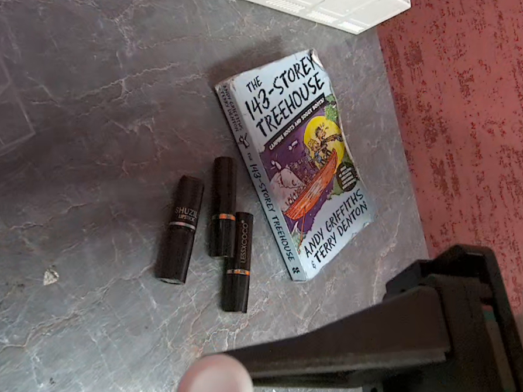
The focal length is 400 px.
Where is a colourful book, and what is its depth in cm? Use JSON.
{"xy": [277, 100], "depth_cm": 38.6}
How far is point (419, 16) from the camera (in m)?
0.705
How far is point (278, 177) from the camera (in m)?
0.376
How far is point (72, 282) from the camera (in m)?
0.240
